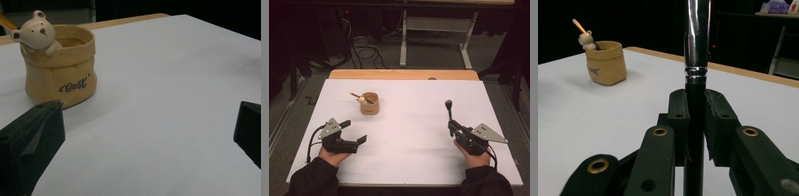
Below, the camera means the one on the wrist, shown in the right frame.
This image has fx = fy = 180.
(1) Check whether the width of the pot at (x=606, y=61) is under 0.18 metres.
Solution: yes
